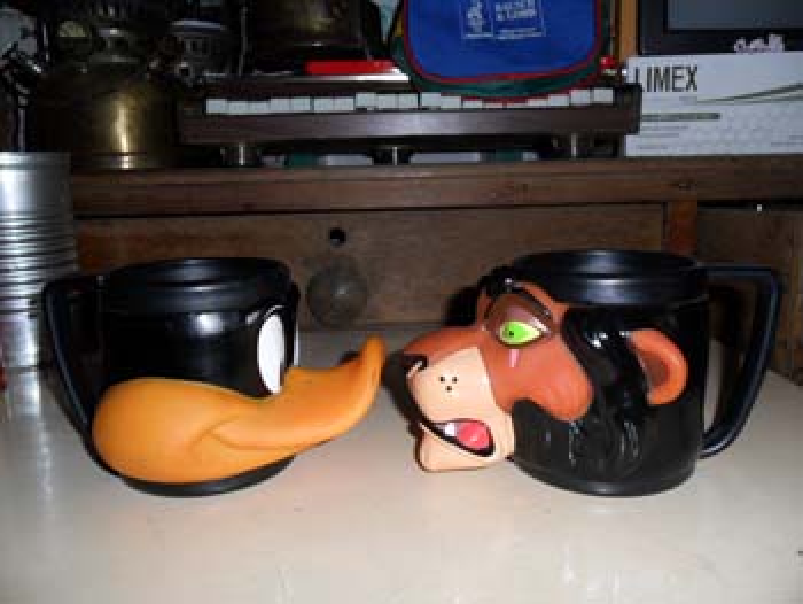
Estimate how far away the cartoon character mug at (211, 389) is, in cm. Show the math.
Edge pixels: (51, 353), (384, 353)
Physical size ≈ 16.5 cm
Apparent size = 384 - 51 = 333 px
Focal length ≈ 630 px
Distance from the camera = focal length * physical size / apparent size = 630 * 16.5 / 333 = 31.2 cm
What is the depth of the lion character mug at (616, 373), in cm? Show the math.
Edge pixels: (405, 368), (767, 368)
Physical size ≈ 17.6 cm
Apparent size = 767 - 405 = 362 px
Distance from the camera = focal length * physical size / apparent size = 630 * 17.6 / 362 = 30.6 cm
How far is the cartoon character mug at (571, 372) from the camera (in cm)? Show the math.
Edge pixels: (405, 372), (765, 372)
Physical size ≈ 17.5 cm
Apparent size = 765 - 405 = 360 px
Distance from the camera = focal length * physical size / apparent size = 630 * 17.5 / 360 = 30.6 cm
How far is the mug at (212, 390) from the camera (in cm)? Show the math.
Edge pixels: (51, 354), (384, 354)
Physical size ≈ 16.5 cm
Apparent size = 384 - 51 = 333 px
Distance from the camera = focal length * physical size / apparent size = 630 * 16.5 / 333 = 31.2 cm
